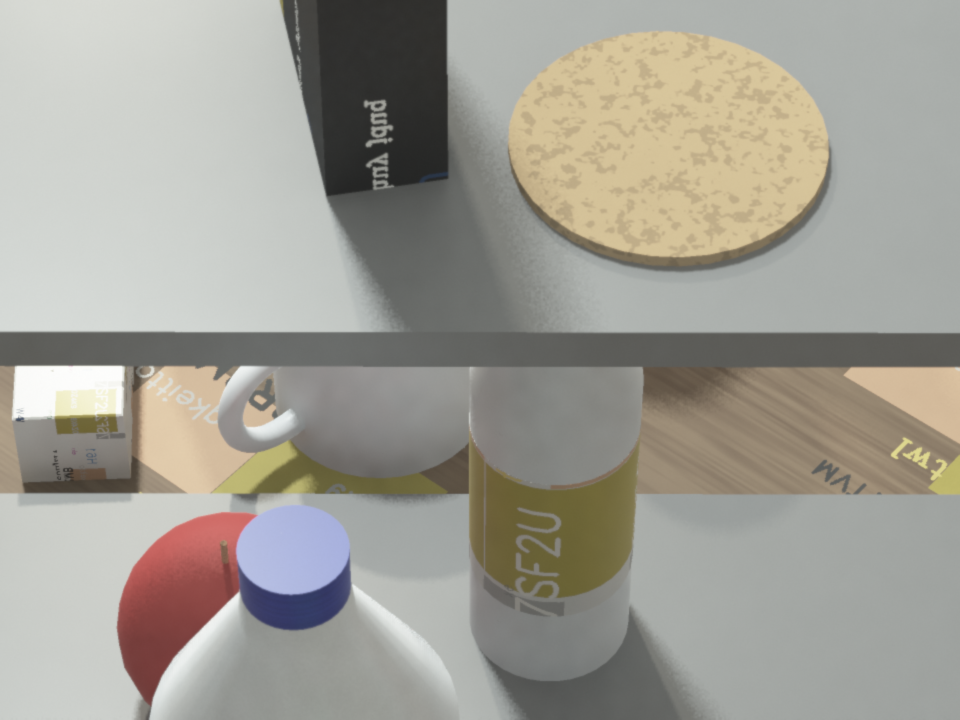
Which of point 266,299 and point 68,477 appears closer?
point 266,299

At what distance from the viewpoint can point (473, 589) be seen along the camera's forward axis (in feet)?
3.819

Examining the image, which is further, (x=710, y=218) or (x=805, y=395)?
(x=805, y=395)

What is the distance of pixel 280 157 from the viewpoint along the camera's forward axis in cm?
96.3

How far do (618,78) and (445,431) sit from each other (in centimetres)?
29.7

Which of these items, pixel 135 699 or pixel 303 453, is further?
pixel 303 453

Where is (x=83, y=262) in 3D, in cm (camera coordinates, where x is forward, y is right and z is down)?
(93.4, -11.7, -2.9)

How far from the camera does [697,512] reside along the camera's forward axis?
1.226 meters

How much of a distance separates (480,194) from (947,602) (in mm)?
333

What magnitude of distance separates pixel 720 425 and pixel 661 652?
0.128 meters

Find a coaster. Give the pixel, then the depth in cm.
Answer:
[668,148], 96.1 cm

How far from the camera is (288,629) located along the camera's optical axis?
33.08 inches

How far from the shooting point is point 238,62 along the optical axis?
0.991 meters

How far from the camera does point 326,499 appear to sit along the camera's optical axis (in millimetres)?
1229

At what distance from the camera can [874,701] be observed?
1.167m

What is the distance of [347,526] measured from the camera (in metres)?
1.220

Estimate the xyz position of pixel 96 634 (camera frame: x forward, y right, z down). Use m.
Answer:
(1.186, -0.144, 0.103)

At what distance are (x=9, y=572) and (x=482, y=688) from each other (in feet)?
0.616
